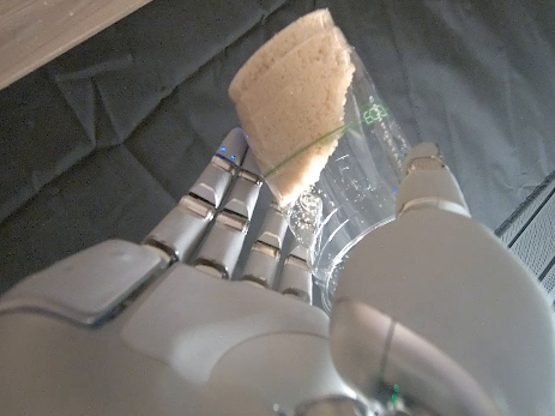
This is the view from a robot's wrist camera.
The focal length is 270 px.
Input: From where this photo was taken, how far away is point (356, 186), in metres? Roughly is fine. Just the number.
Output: 0.10
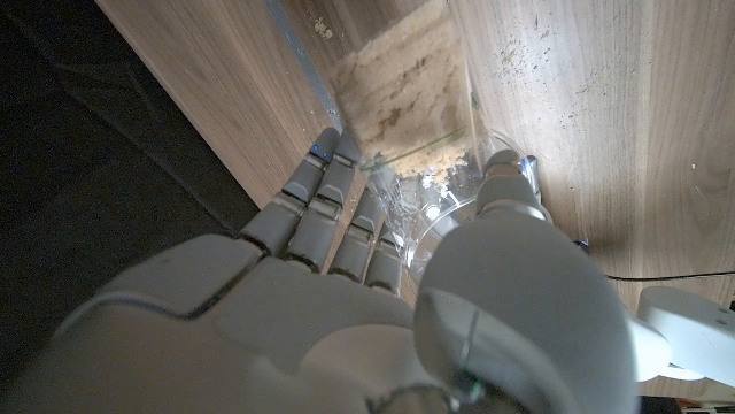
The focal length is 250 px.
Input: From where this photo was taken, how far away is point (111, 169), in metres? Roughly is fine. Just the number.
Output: 0.38
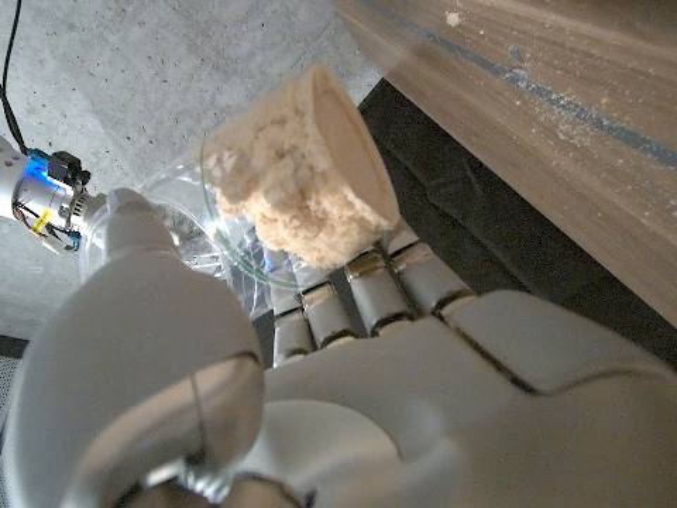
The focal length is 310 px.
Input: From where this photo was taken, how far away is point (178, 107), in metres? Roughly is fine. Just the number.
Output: 0.78
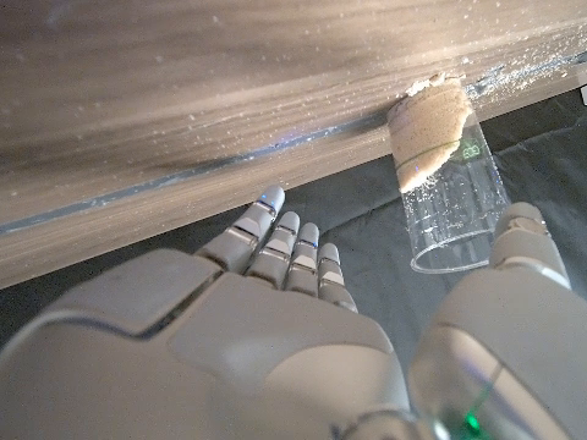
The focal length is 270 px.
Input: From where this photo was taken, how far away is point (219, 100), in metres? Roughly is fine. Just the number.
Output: 0.12
